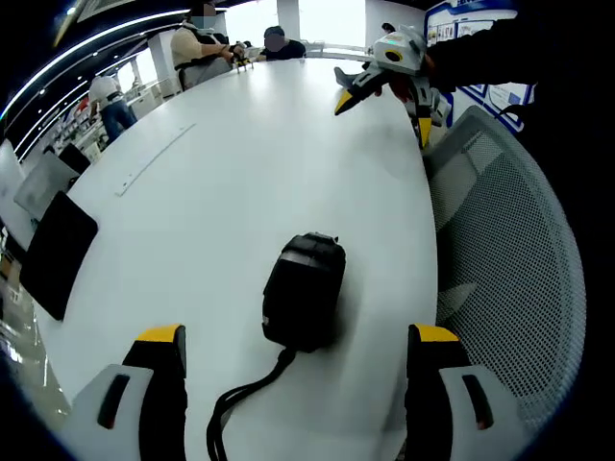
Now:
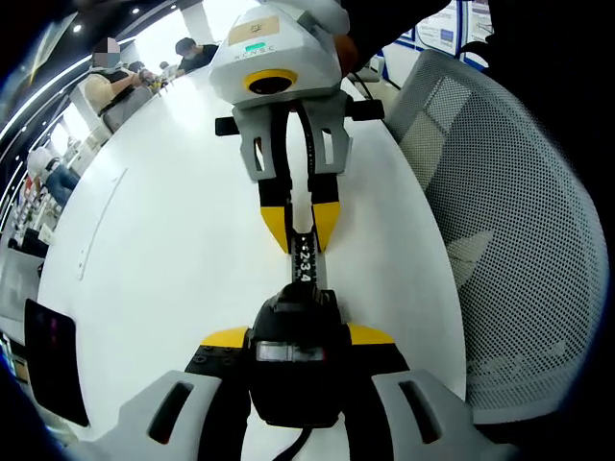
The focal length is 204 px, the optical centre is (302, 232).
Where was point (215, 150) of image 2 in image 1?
[280, 136]
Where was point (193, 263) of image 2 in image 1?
[235, 212]
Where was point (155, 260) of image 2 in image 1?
[202, 200]
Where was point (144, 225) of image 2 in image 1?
[200, 172]
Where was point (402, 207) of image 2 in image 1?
[413, 227]
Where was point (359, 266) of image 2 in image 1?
[364, 255]
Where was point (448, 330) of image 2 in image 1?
hidden
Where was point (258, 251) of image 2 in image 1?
[291, 219]
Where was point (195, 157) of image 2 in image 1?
[261, 135]
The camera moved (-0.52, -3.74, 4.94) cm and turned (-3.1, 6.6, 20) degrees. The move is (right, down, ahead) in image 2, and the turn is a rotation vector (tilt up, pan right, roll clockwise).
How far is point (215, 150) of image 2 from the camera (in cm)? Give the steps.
Same point in image 1: (280, 136)
Lens distortion: too large to triangulate
Depth ≈ 30.2 cm
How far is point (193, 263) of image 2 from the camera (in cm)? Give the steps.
Same point in image 1: (235, 212)
Lens distortion: too large to triangulate
Depth ≈ 19.9 cm
